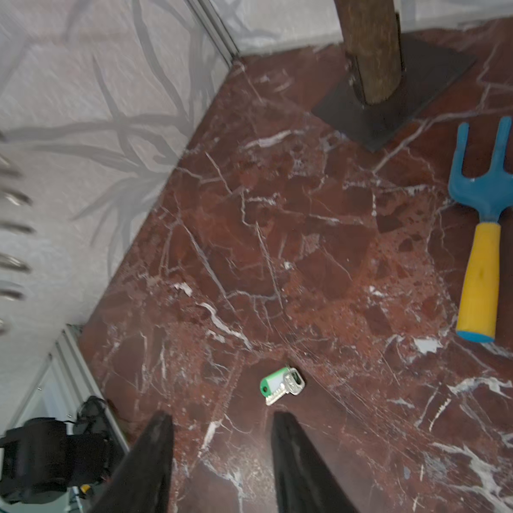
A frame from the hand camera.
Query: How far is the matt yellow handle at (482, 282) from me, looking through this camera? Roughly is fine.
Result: It's 0.25m away.
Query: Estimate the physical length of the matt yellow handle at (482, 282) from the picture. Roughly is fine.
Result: About 0.10m.
